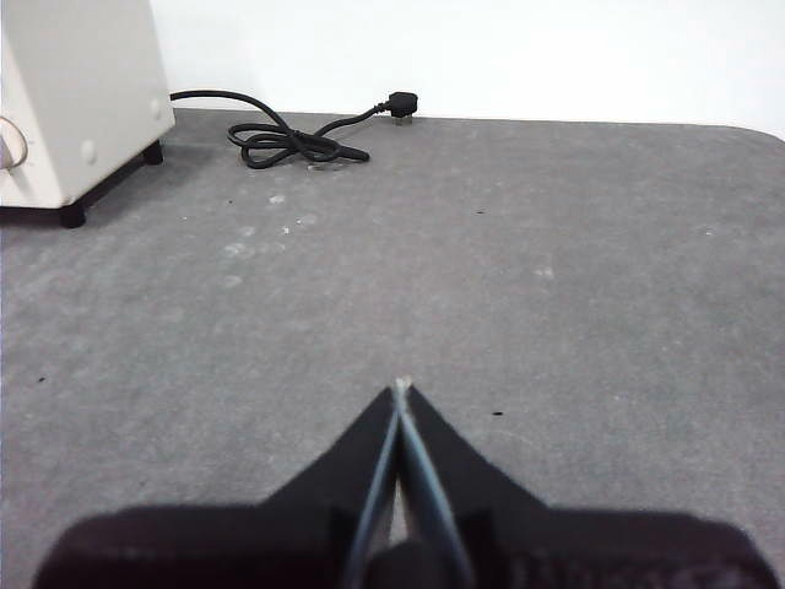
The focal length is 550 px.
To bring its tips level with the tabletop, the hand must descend 11.7 cm.
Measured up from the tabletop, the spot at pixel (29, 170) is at 5.8 cm.
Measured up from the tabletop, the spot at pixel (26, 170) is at 5.8 cm.
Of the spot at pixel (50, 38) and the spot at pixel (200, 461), the spot at pixel (50, 38) is higher.
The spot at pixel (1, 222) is 0.0 cm above the tabletop.
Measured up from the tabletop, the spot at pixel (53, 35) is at 14.2 cm.
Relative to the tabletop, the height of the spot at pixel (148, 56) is 10.3 cm.
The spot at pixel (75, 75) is 11.2 cm above the tabletop.
